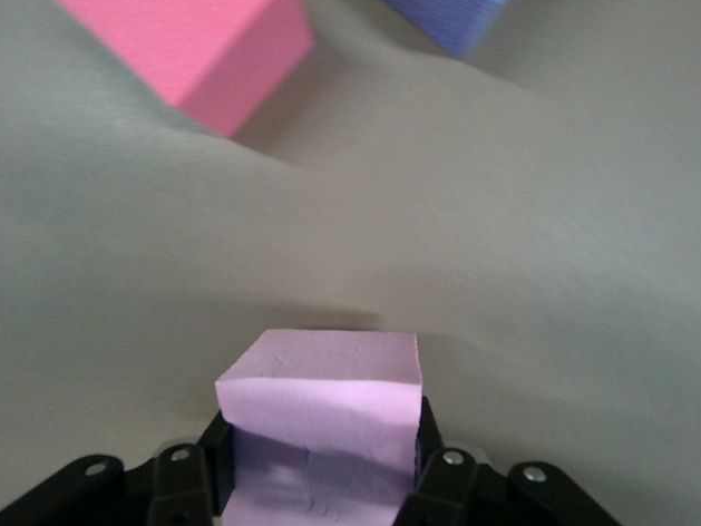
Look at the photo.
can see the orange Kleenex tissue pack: N
